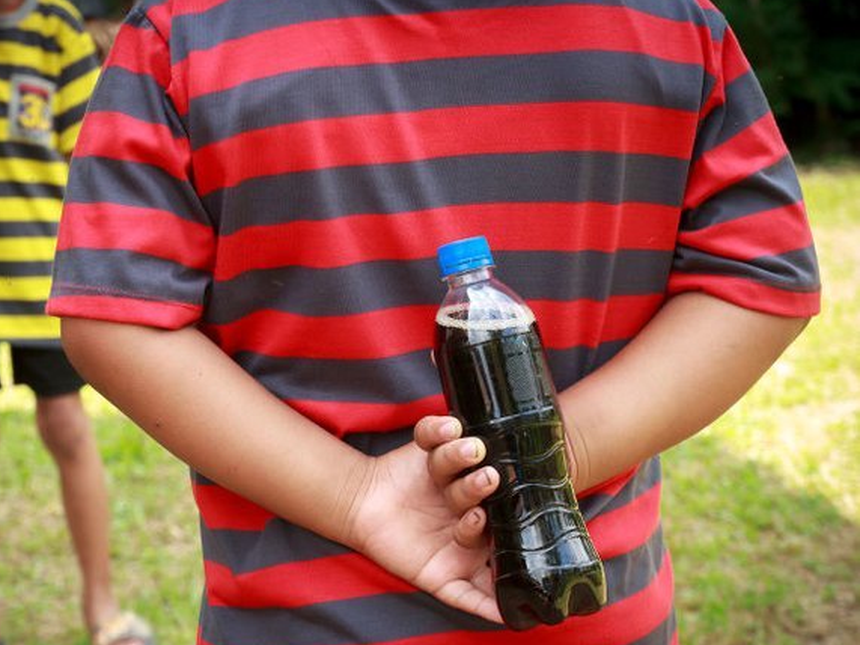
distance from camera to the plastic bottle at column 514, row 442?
947 millimeters
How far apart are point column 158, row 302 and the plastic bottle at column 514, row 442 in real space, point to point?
228 millimeters
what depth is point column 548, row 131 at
944 millimeters
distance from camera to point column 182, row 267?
958 millimeters
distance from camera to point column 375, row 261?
953 millimeters
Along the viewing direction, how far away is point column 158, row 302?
941 millimeters
